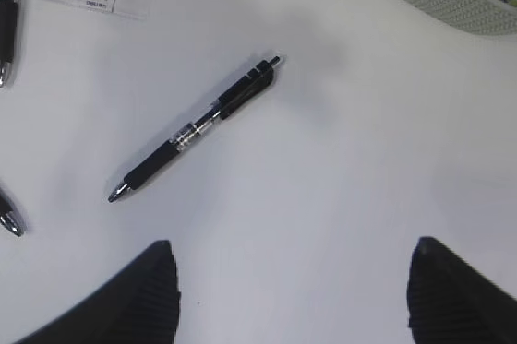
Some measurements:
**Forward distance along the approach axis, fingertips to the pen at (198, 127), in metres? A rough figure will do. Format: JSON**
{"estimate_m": 0.19}

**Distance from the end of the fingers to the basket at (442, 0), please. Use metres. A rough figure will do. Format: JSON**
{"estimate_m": 0.24}

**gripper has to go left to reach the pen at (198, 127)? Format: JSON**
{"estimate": true}

